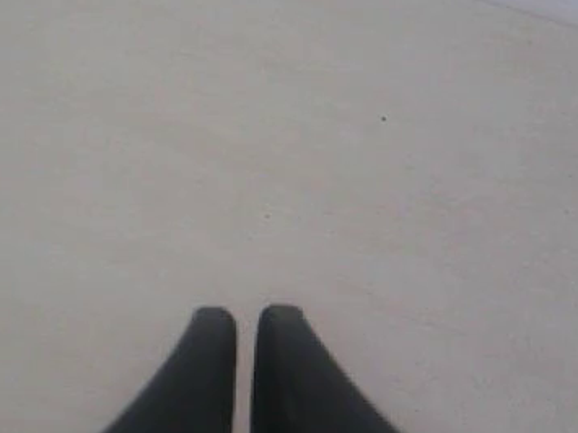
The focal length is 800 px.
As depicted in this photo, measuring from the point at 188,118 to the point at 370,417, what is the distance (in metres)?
0.367

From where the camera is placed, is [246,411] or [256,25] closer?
[246,411]

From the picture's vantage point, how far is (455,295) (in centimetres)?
38.2

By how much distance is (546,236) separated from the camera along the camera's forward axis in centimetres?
43.2

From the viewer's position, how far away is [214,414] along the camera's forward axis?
84 millimetres

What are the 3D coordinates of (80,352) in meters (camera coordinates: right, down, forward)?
(-0.080, 0.052, 0.307)

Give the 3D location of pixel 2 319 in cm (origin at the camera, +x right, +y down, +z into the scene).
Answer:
(-11.1, 4.0, 31.0)

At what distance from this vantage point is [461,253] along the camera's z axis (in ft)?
1.331

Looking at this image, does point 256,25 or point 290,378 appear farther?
point 256,25

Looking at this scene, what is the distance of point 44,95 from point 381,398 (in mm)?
237

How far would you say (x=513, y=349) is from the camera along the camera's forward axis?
0.365 m

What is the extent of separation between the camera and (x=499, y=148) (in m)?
0.489

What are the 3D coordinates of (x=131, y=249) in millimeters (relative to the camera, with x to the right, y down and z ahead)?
(-70, 15, 353)

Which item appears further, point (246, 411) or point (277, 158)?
point (277, 158)

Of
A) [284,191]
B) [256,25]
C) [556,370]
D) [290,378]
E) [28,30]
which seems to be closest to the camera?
[290,378]

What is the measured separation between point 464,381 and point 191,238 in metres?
0.134

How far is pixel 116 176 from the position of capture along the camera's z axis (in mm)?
387

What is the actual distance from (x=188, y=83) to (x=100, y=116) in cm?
6.5

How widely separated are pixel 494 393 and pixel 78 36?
1.008 feet

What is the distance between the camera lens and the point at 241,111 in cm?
45.4

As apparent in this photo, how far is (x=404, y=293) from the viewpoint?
37.4 centimetres

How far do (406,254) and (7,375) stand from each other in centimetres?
19.4

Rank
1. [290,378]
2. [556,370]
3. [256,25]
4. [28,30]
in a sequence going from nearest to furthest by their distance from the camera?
[290,378] → [556,370] → [28,30] → [256,25]
